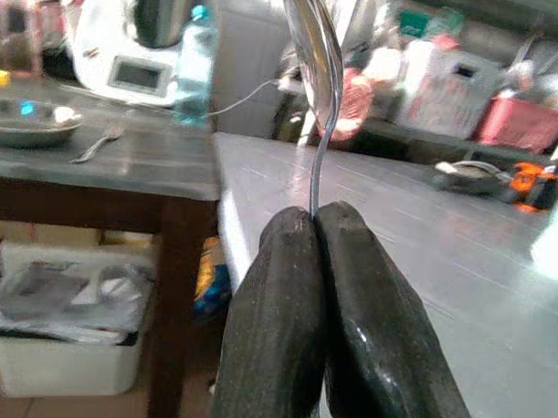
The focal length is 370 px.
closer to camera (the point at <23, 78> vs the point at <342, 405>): The point at <342, 405>
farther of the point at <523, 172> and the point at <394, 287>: The point at <523, 172>
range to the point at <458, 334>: 0.32 m
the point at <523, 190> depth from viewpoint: 0.80 m
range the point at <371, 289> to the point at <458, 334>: 0.31 m
